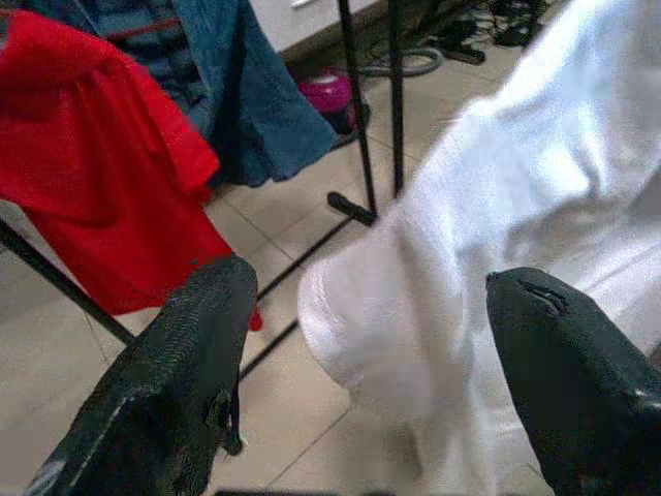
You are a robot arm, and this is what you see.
| the spot at pixel (210, 242) depth | 657 millimetres |
| depth at the spot at pixel (594, 215) | 150 millimetres |
| distance from camera to the spot at pixel (625, 457) | 60 millimetres |
